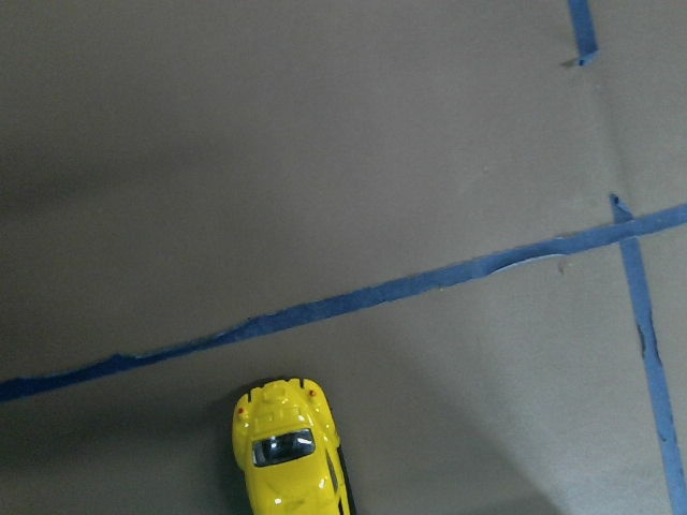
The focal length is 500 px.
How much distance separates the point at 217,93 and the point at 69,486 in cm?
19.7

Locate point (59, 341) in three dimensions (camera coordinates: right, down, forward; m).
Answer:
(-0.131, 0.040, 0.228)

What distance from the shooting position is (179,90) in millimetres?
225

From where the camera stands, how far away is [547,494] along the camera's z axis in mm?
256

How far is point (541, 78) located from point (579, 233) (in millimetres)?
78

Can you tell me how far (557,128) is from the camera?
242 mm

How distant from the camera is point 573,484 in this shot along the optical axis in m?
0.26

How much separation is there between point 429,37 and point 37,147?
186 millimetres

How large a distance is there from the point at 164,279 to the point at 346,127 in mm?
110

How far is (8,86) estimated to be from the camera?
0.717 feet

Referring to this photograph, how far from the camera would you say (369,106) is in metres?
0.23

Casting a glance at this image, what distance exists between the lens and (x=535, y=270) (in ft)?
0.81

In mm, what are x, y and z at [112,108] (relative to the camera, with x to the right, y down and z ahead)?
(-105, -66, 223)

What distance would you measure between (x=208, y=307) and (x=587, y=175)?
0.20 metres

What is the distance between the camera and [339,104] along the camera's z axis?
0.23m

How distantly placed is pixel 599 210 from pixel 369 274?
0.392 ft

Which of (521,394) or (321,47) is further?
(521,394)

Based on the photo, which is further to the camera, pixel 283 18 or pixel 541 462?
pixel 541 462

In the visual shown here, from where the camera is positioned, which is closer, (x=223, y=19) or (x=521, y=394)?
(x=223, y=19)

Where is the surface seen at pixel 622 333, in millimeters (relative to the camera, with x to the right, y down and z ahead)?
(142, 40, 254)

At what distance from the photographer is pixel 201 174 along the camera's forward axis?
22.8 centimetres
